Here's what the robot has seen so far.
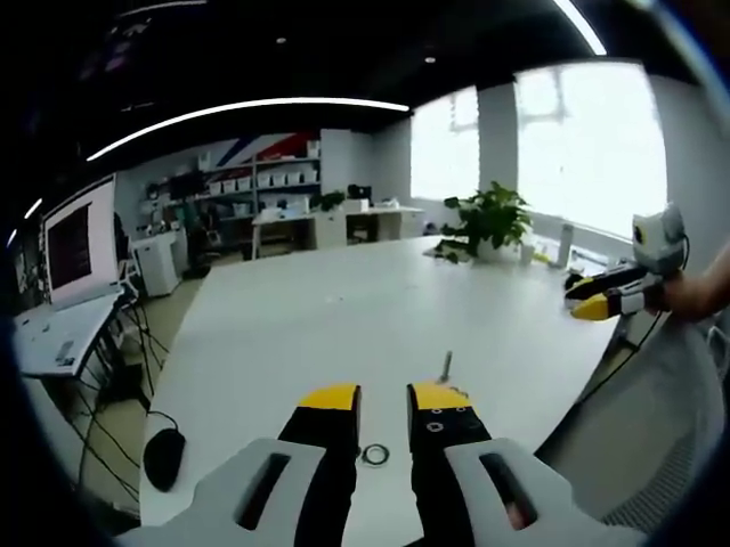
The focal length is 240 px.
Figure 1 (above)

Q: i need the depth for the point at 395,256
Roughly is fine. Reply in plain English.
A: Measured from the camera, the point at 395,256 is 108 centimeters away.
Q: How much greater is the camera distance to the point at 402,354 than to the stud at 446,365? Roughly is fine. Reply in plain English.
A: The depth gap between the stud at 446,365 and the farther point at 402,354 is 8 centimeters.
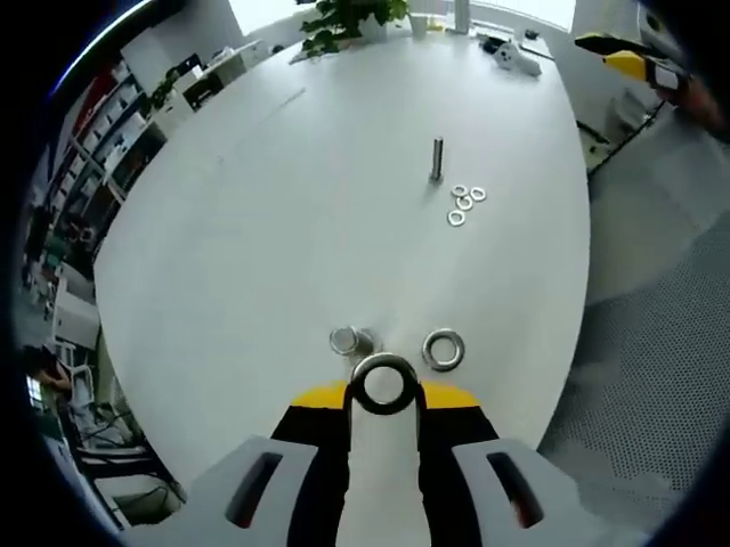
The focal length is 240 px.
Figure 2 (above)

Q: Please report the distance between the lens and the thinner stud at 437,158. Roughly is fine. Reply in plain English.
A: Seen from the camera, the thinner stud at 437,158 lies at a depth of 22 centimeters.
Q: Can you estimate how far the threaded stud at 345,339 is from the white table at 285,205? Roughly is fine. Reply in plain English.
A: Straight-line distance, the white table at 285,205 to the threaded stud at 345,339: 20 centimeters.
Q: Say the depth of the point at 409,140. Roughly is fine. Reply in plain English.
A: The distance from the camera to the point at 409,140 is 29 centimeters.
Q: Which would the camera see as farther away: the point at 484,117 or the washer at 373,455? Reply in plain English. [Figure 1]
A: Between the point at 484,117 and the washer at 373,455, the one lying at greater depth is the point at 484,117.
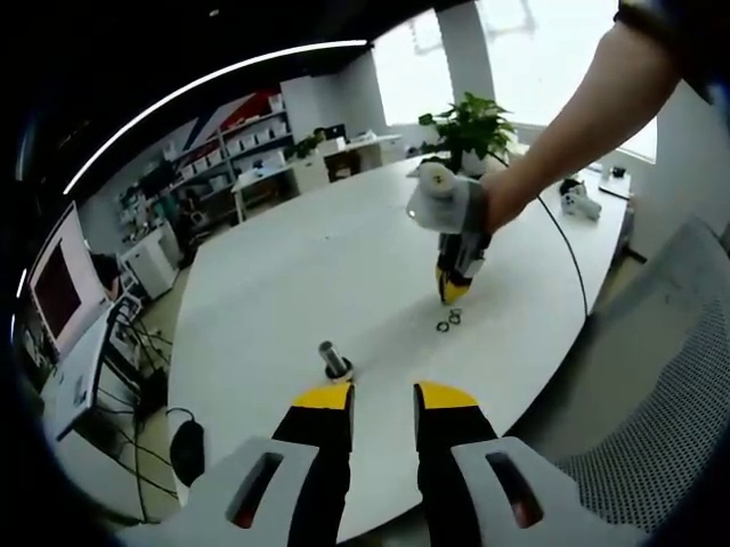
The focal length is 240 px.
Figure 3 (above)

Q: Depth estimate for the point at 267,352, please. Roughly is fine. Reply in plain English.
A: The camera is separated from the point at 267,352 by 35 centimeters.
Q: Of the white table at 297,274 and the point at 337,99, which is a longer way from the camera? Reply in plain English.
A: Seen from the camera, of the white table at 297,274 and the point at 337,99 the further one is the point at 337,99.
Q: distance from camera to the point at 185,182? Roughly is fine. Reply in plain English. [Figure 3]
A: Along the camera's viewing axis, the point at 185,182 is 344 centimeters out.
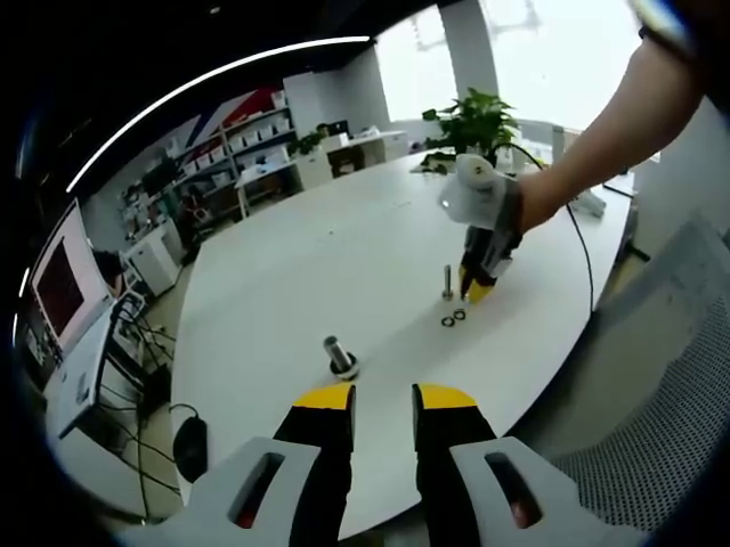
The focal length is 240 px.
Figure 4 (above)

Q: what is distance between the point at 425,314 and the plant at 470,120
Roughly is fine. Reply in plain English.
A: The distance separating the point at 425,314 and the plant at 470,120 is roughly 82 centimeters.
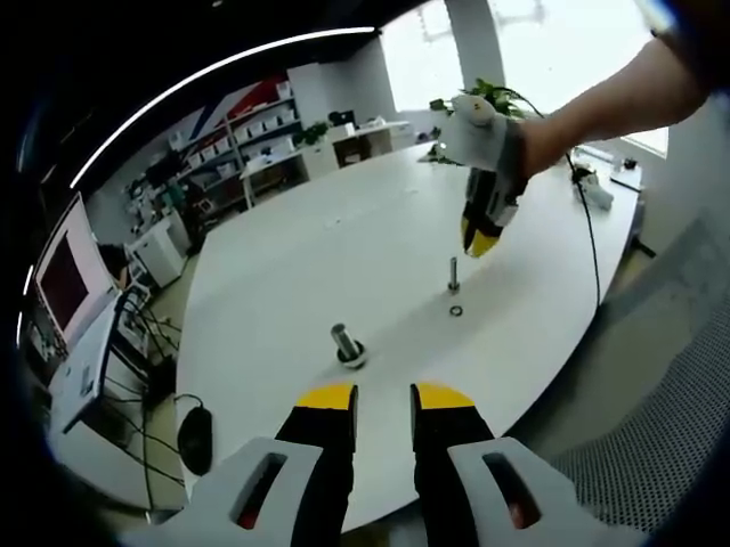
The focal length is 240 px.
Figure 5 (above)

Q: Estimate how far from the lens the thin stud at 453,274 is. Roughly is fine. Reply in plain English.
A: The range from the camera to the thin stud at 453,274 is 34 centimeters.
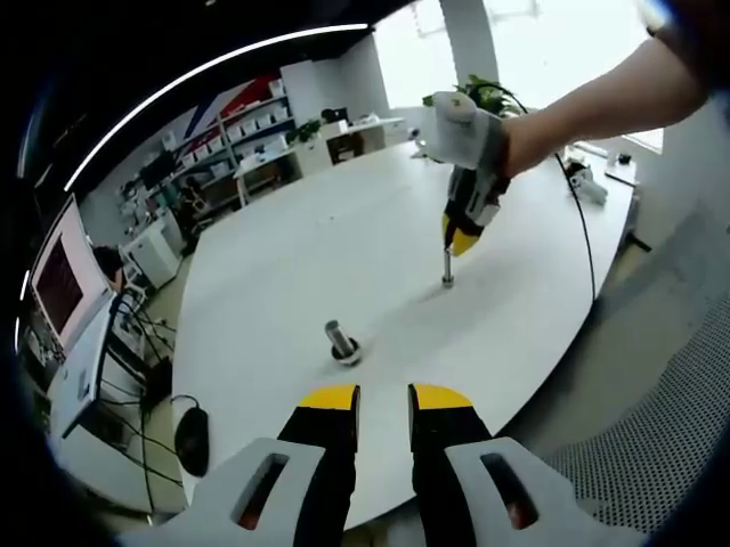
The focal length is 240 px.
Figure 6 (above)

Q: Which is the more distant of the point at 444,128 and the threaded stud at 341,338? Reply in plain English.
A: Comparing the threaded stud at 341,338 and the point at 444,128, the more distant object is the threaded stud at 341,338.
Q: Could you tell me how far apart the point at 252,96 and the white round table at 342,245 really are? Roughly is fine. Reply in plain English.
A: As the crow flies, the point at 252,96 to the white round table at 342,245 is 530 centimeters.
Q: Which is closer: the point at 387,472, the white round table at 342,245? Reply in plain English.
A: Between the point at 387,472 and the white round table at 342,245, the one closer to the camera is the point at 387,472.
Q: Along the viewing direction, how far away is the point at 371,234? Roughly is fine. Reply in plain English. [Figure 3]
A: The camera depth at the point at 371,234 is 60 centimeters.
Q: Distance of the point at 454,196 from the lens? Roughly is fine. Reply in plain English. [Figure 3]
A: The depth of the point at 454,196 is 23 centimeters.
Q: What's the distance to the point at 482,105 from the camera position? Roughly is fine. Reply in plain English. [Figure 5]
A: From where the picture was taken, the point at 482,105 is about 16 centimeters away.
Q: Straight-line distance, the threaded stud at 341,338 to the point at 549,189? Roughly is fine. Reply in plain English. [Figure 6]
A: Taking depth into account, the threaded stud at 341,338 and the point at 549,189 are 70 centimeters apart.
